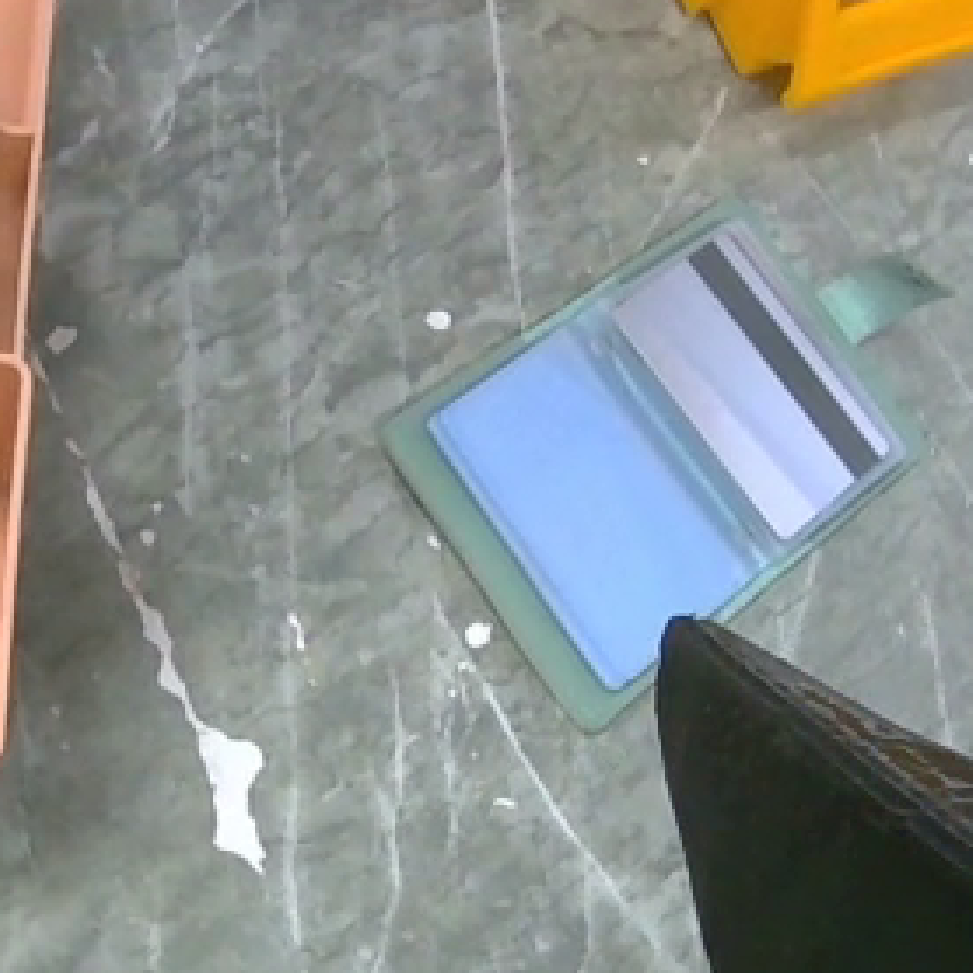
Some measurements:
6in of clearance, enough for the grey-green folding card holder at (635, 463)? yes
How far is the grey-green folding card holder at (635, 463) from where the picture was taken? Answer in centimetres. 40.5
